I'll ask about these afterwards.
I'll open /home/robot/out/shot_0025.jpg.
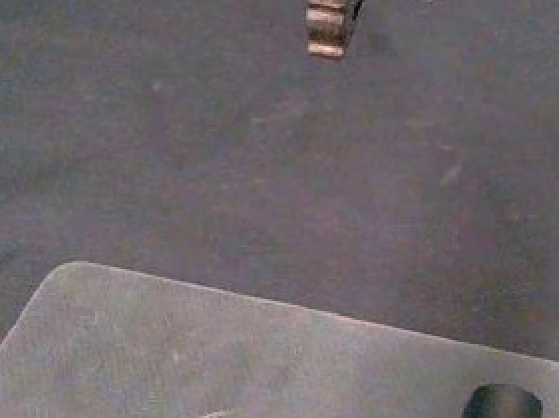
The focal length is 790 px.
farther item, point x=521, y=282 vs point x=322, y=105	Point x=322, y=105
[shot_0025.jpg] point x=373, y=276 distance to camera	23.8 cm
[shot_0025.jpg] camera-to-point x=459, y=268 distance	23.7 cm
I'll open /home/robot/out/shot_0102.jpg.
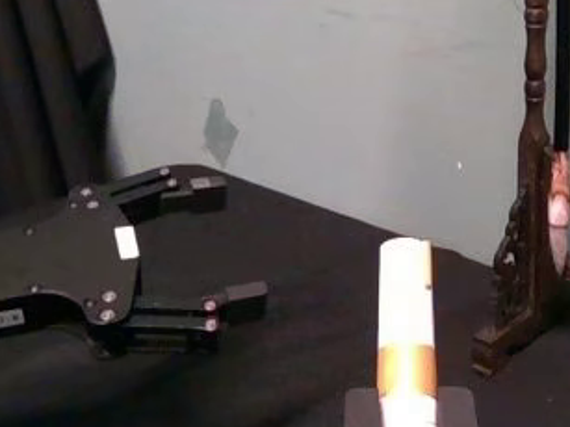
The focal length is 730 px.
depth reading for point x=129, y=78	90.9 cm
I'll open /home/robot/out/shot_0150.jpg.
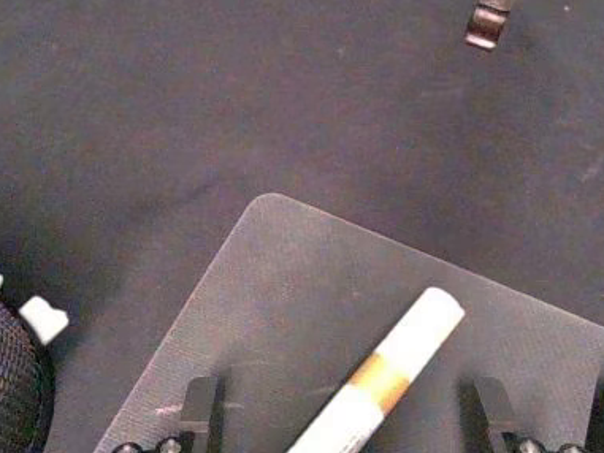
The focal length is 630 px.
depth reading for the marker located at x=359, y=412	17.9 cm
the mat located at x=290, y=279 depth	21.3 cm
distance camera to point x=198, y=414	15.1 cm
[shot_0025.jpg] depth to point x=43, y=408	21.9 cm
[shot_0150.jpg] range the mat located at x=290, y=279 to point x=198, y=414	7.1 cm
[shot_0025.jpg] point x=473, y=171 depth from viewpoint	26.2 cm
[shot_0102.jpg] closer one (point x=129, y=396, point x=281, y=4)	Point x=129, y=396
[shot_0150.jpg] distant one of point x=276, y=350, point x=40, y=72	Point x=40, y=72
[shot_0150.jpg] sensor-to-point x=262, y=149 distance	24.4 cm
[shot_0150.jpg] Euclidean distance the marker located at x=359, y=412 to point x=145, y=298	8.1 cm
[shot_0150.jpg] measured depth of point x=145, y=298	21.1 cm
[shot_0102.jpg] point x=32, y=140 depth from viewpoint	89.9 cm
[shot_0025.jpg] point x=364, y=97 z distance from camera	29.0 cm
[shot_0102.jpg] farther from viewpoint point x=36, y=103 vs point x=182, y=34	Point x=36, y=103
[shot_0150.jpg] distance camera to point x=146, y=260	21.9 cm
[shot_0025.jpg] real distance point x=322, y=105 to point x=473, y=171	6.1 cm
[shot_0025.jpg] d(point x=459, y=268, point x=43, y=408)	12.5 cm
